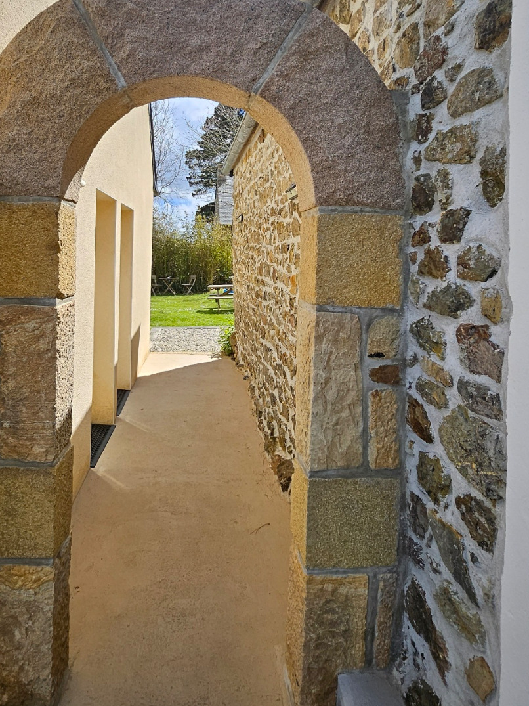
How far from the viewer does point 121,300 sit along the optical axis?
228 inches

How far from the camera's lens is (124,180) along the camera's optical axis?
16.5 ft

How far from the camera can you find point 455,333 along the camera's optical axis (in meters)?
1.50

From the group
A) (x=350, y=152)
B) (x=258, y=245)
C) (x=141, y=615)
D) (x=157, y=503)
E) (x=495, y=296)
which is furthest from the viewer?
(x=258, y=245)

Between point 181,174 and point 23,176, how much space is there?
799 inches

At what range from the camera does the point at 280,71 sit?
148 centimetres

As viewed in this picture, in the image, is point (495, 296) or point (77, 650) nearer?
point (495, 296)

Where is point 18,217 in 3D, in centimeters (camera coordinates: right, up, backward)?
(-86, 48, -147)

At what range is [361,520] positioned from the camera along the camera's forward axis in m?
1.88

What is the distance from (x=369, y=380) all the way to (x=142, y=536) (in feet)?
6.42

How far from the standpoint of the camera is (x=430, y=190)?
1.55 metres

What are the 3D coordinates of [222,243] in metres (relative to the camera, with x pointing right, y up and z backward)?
(-1.64, 4.26, -16.99)

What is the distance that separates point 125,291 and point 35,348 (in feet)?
14.9

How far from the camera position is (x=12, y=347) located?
1.56 meters

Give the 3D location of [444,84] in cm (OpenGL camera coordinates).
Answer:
(58, 87, -144)

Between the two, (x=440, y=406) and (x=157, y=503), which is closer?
(x=440, y=406)

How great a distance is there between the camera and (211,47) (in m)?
1.44

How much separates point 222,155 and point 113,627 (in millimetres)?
25300

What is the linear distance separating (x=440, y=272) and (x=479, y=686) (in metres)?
1.15

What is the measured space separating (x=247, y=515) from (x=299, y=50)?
280cm

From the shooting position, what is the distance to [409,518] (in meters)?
1.89

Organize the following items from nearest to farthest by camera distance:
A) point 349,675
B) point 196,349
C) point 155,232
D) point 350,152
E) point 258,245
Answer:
point 350,152 → point 349,675 → point 258,245 → point 196,349 → point 155,232

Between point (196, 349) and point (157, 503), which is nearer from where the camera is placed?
point (157, 503)
